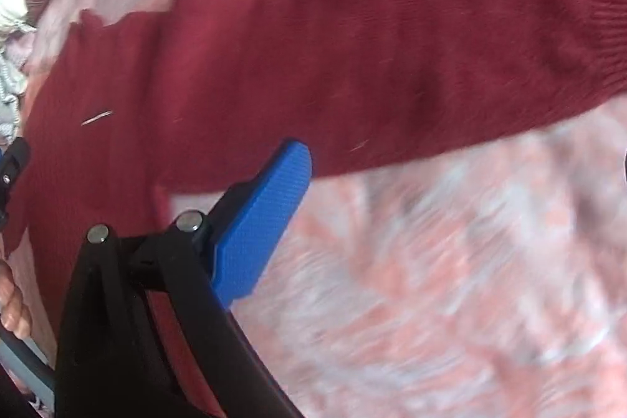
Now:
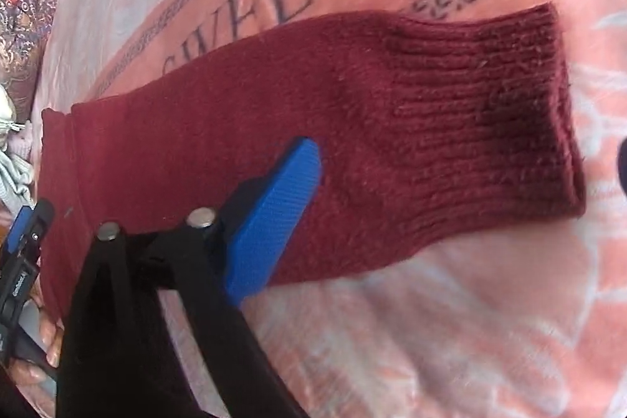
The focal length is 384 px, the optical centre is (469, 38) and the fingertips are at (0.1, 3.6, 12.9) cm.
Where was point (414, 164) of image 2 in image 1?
[606, 45]
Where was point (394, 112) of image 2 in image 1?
[591, 15]
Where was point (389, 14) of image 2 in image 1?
out of view
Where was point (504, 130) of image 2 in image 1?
out of view
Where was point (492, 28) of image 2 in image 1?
out of view
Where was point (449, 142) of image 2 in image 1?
[626, 34]
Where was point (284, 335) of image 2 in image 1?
[455, 200]
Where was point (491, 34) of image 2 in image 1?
out of view
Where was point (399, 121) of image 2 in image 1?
[594, 21]
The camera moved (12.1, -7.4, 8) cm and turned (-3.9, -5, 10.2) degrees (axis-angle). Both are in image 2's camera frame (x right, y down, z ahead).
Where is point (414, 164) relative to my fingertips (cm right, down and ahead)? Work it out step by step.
Match in image 1: (606, 45)
Lens distortion: small
Corrected for the turn = (606, 45) rotated by (3.9, 5, -10.2) degrees = (642, -10)
Parallax in x = 642 - 414 = 228 px
Pixels from centre = 642 - 469 = 173 px
Depth = (focal length * move right - pixels from centre * move ahead) / parallax = (384 * 12.1 - 173 * 8) / 228 = (4646.4 - 1384) / 228 = 3262.4 / 228 = 14.3 cm
Right of the camera: about -2.1 cm
Down from the camera: about 4.9 cm
From the fingertips = (right, down, depth) - fingertips = (-2.1, 4.9, 14.3) - (0.1, 3.6, 12.9) = (-2.2, 1.3, 1.4) cm
Between the fingers? maybe
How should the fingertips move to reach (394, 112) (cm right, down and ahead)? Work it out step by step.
Match in image 1: (591, 15)
Lens distortion: small
Corrected for the turn = (591, 15) rotated by (3.9, 5, -10.2) degrees = (621, -38)
Parallax in x = 621 - 394 = 227 px
Pixels from centre = 621 - 469 = 152 px
Depth = (focal length * move right - pixels from centre * move ahead) / parallax = (384 * 12.1 - 152 * 8) / 227 = (4646.4 - 1216) / 227 = 3430.4 / 227 = 15.1 cm
Right of the camera = (x - centre x) * depth / focal length = (394 - 469) * 15.1 / 384 = -2.9 cm
Down from the camera = (y - centre y) * depth / focal length = (112 - 38) * 15.1 / 384 = 2.9 cm
From the fingertips = (right, down, depth) - fingertips = (-2.9, 2.9, 15.1) - (0.1, 3.6, 12.9) = (-3.0, -0.7, 2.2) cm
Between the fingers? no
